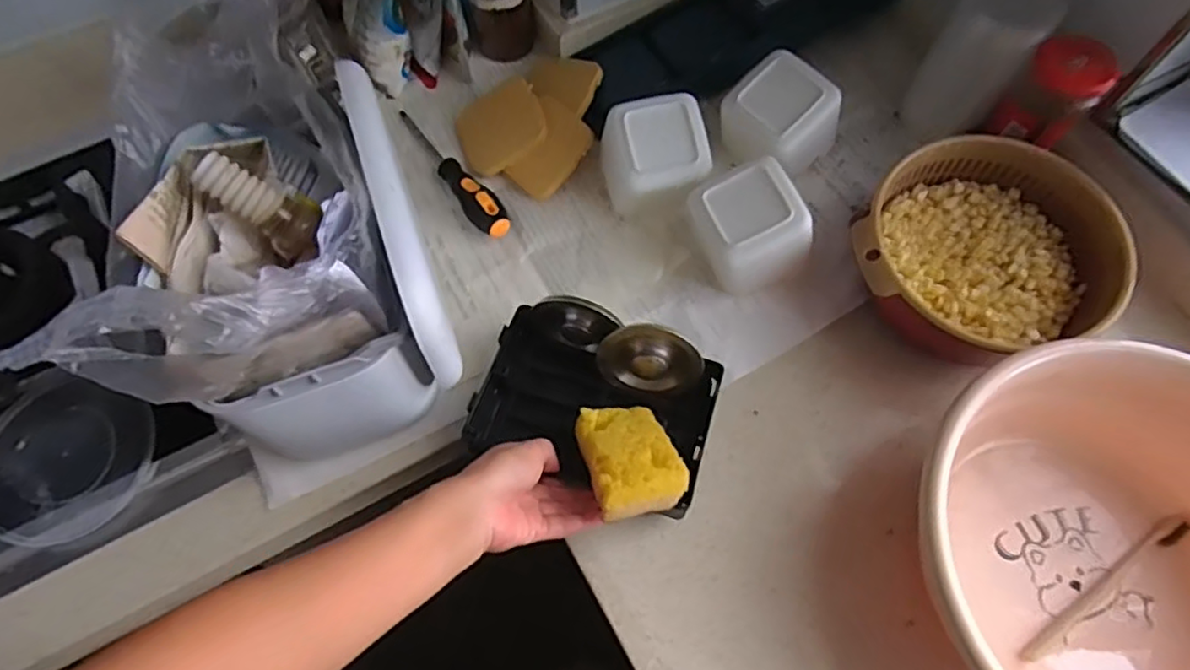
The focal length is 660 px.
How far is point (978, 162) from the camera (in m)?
0.528
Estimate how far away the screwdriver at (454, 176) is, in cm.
66.1
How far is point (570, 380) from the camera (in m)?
0.497
